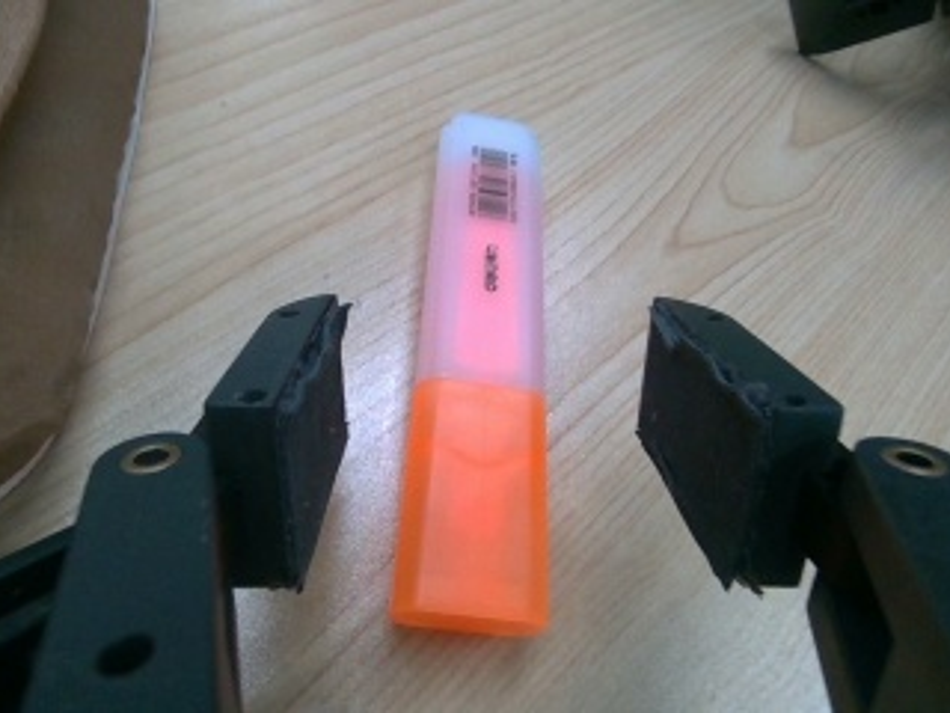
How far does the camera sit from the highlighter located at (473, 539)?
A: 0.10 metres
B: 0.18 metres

A

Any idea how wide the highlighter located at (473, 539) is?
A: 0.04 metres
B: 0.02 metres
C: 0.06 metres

B

